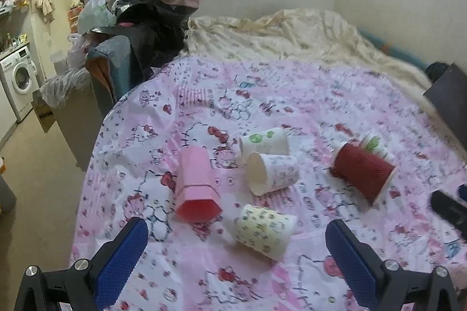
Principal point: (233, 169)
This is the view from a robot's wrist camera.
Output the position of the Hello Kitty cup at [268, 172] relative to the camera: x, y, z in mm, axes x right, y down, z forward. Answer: (49, 19, 314)
